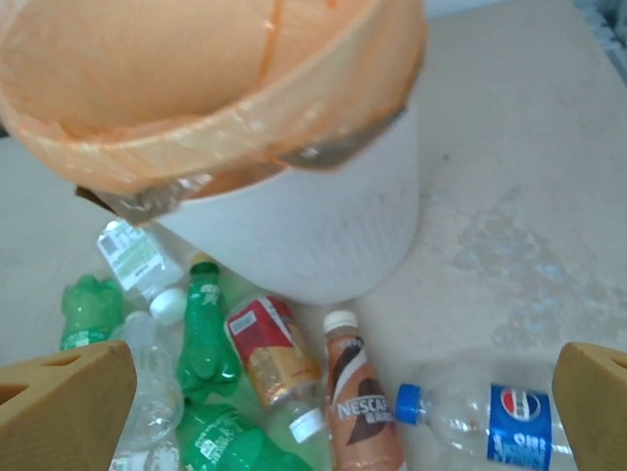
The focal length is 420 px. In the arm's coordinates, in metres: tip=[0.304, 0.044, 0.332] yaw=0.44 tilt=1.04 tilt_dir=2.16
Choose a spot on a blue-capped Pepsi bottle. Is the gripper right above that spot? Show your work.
Blue-capped Pepsi bottle: at (493, 417)
Spot straight below the gripper: (433, 443)
Error right in the image: about 0.048 m
Error up in the image: about 0.014 m
Image right, in the arm's axes = (cos(yaw), sin(yaw)) = (cos(0.44), sin(0.44)) = (0.905, 0.426)
Image up, in the arm's axes = (-sin(yaw), cos(yaw)) = (-0.426, 0.905)
Move = error right * image right + error up * image up = 0.048 * (0.905, 0.426) + 0.014 * (-0.426, 0.905) = (0.037, 0.033) m
Target = tip + move = (0.304, 0.044) + (0.037, 0.033) = (0.341, 0.077) m
Distance to move = sqrt(0.037^2 + 0.033^2) = 0.050 m
Lined up (within 0.02 m)? 0.050 >= 0.02, so no
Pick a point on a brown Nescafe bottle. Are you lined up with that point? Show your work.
Brown Nescafe bottle: at (359, 401)
Spot straight below the gripper: (433, 443)
Error right in the image: about -0.053 m
Error up in the image: about 0.027 m
Image right, in the arm's axes = (cos(yaw), sin(yaw)) = (cos(0.44), sin(0.44)) = (0.905, 0.426)
Image up, in the arm's axes = (-sin(yaw), cos(yaw)) = (-0.426, 0.905)
Move = error right * image right + error up * image up = -0.053 * (0.905, 0.426) + 0.027 * (-0.426, 0.905) = (-0.059, 0.002) m
Target = tip + move = (0.304, 0.044) + (-0.059, 0.002) = (0.245, 0.046) m
Distance to move = sqrt((-0.059)^2 + 0.002^2) = 0.059 m
Lined up (within 0.02 m)? 0.059 >= 0.02, so no
